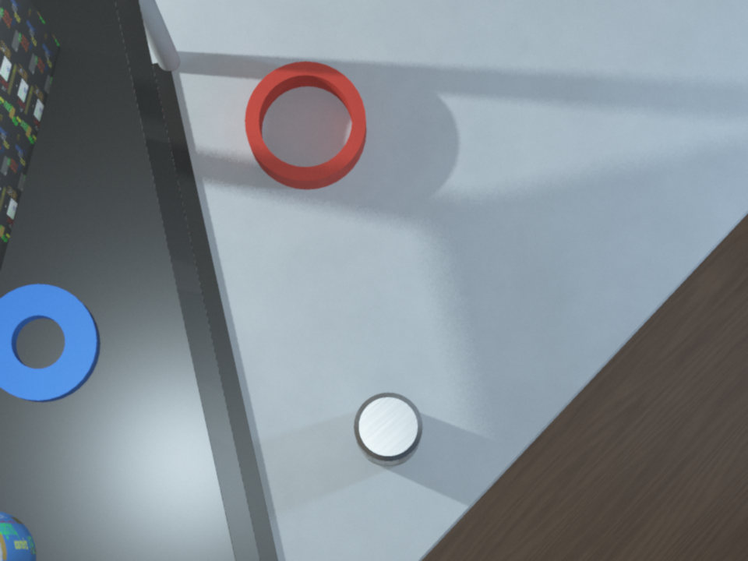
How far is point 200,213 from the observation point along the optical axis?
77.00 inches

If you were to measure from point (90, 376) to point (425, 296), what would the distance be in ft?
1.913

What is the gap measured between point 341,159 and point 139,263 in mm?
519

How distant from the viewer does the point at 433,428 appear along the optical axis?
1.940 meters

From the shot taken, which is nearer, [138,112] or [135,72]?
[138,112]

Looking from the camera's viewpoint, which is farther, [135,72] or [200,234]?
[200,234]

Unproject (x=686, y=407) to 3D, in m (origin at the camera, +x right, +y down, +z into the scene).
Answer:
(0.339, 0.137, 2.554)

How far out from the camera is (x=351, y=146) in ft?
6.293

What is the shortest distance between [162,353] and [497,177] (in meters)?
0.611

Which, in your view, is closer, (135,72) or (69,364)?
(69,364)

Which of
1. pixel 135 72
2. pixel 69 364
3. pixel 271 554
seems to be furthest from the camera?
pixel 271 554

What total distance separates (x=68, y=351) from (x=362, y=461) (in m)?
0.580

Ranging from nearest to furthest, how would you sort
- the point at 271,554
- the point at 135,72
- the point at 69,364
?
the point at 69,364
the point at 135,72
the point at 271,554

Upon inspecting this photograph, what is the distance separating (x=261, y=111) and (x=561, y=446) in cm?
75.6

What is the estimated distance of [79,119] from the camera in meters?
1.429

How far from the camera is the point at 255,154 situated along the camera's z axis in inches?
75.50

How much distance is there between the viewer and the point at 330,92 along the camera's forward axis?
6.462 feet

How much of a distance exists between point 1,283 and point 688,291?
1.283m

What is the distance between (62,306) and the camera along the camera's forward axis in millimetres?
1397

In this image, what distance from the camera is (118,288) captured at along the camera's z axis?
141.7 cm

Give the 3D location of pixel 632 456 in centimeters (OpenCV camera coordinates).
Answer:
(28.0, 19.0, 254.9)

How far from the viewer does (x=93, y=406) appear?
4.623ft

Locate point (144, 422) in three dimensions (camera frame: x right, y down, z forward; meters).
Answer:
(-0.137, 0.085, 1.408)
